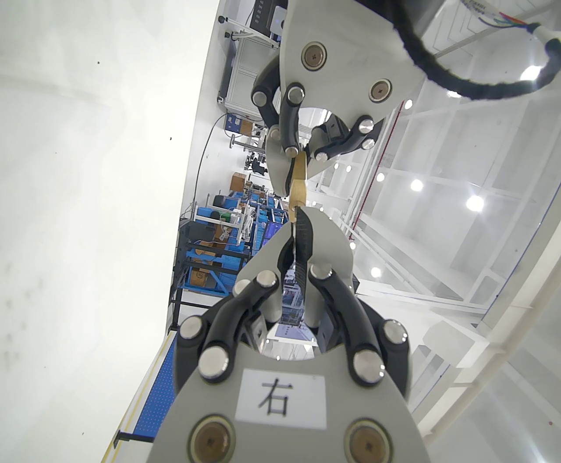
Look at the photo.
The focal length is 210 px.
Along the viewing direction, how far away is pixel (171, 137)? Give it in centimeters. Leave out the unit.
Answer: 33.5
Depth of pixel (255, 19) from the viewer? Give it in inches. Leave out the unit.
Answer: 96.2
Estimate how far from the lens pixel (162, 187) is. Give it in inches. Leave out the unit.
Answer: 14.0
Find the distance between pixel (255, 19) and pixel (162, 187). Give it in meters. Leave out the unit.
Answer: 3.259
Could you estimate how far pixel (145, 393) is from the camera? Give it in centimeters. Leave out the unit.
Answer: 241.5
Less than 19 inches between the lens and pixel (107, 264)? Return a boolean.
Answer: true
